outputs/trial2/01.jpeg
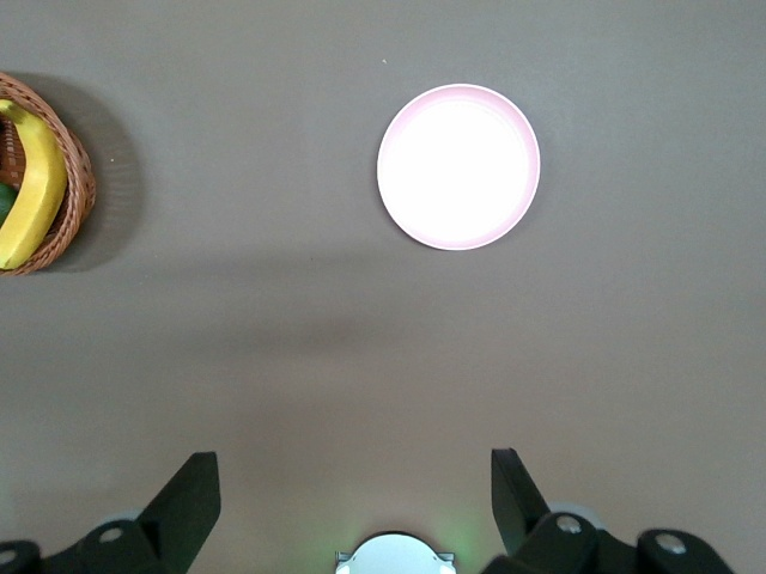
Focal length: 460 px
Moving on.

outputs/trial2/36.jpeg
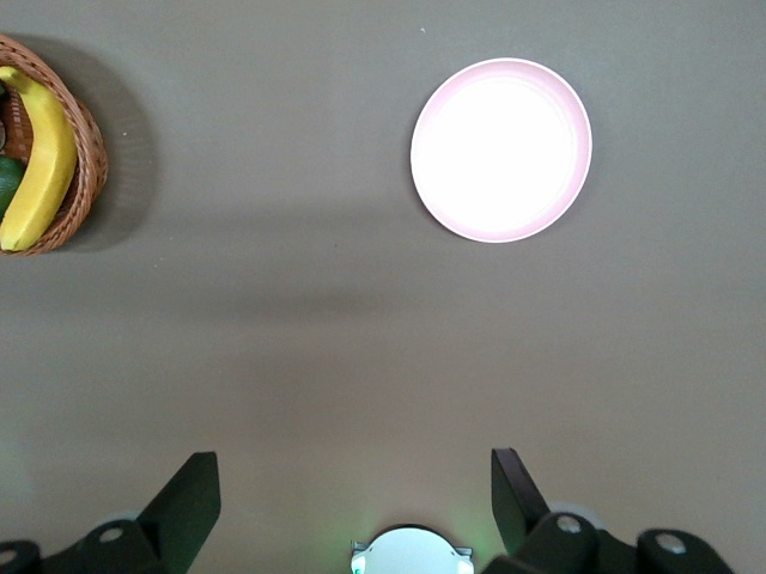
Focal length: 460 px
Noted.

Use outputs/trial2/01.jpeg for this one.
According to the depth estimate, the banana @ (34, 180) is 55.4 cm from the camera.
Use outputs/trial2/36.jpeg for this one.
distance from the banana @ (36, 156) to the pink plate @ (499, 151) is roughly 52.3 cm
